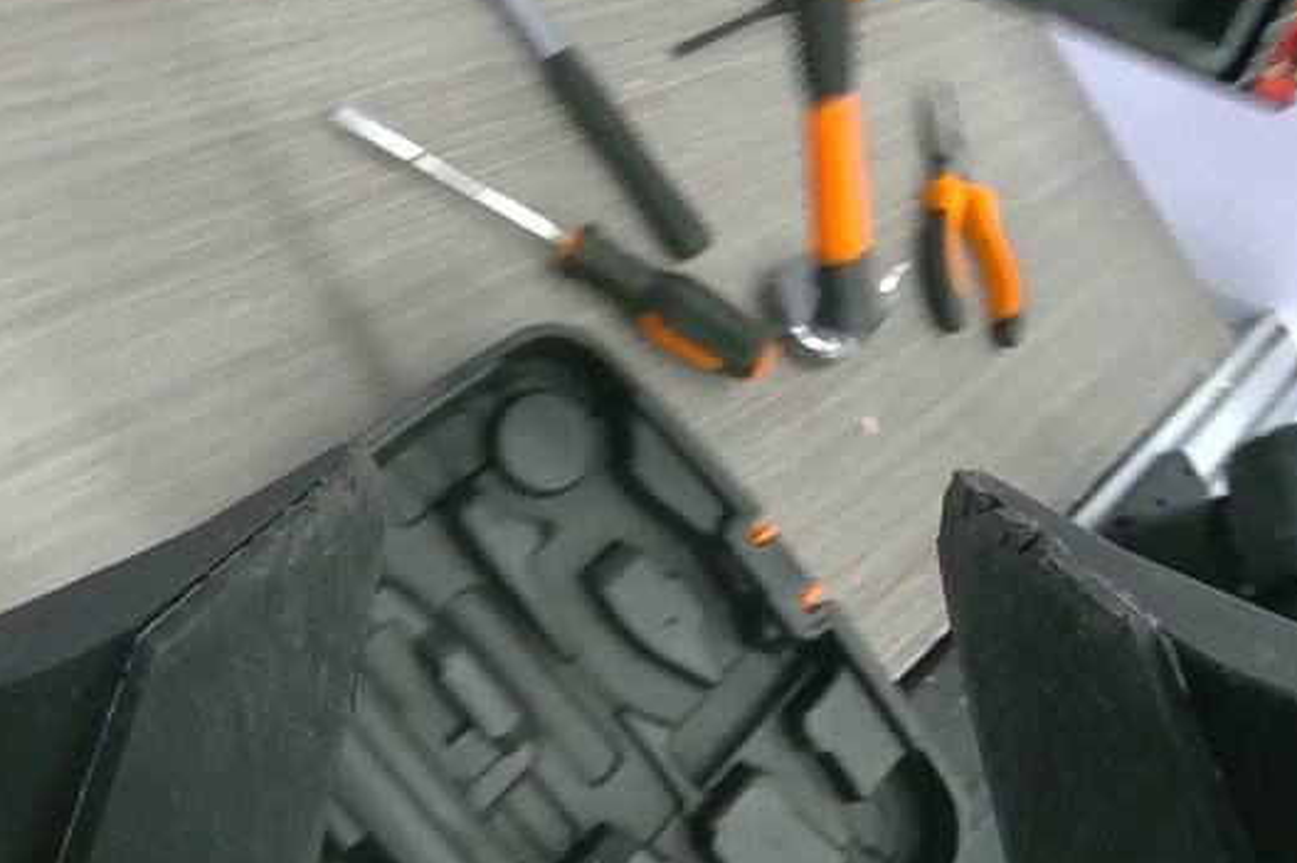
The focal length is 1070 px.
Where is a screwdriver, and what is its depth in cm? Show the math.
Position in the image: (716, 339)
Opposite edges: (345, 106), (766, 368)
Span in the image = √((766 − 345)² + (368 − 106)²) = 496 px
Actual span ≈ 19.7 cm
Depth = focal length × actual span / span in the image = 1070 × 19.7 / 496 = 42.5 cm
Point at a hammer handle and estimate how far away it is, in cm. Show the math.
Position in the image: (679, 228)
Opposite edges: (554, 51), (696, 253)
Span in the image = √((696 − 554)² + (253 − 51)²) = 247 px
Actual span ≈ 10.8 cm
Depth = focal length × actual span / span in the image = 1070 × 10.8 / 247 = 46.8 cm
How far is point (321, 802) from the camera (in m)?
0.123
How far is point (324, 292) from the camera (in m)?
0.380
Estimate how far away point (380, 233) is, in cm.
40.0
